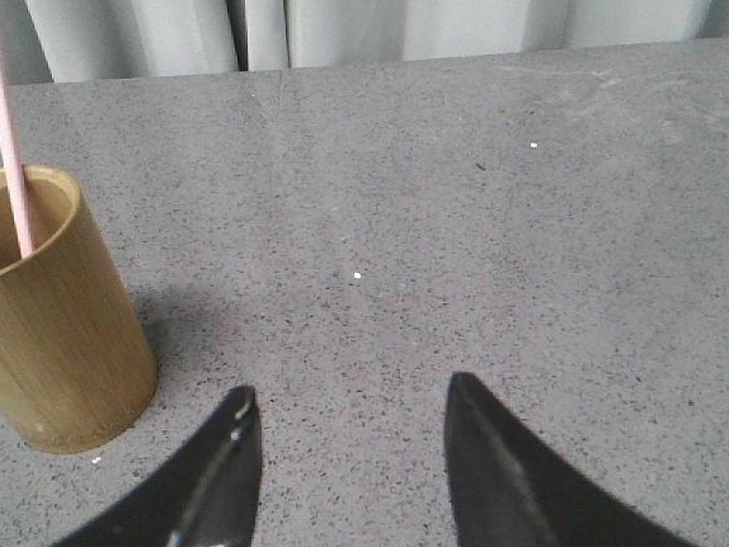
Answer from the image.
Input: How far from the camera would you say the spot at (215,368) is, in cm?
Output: ~36.4 centimeters
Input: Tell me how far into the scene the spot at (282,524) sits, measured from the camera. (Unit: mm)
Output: ~299 millimeters
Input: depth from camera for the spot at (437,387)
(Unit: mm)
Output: ~351 millimeters
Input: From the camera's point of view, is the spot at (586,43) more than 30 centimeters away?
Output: Yes
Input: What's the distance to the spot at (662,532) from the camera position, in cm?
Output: ~6.9 centimeters
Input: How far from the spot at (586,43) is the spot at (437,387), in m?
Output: ~0.479 meters
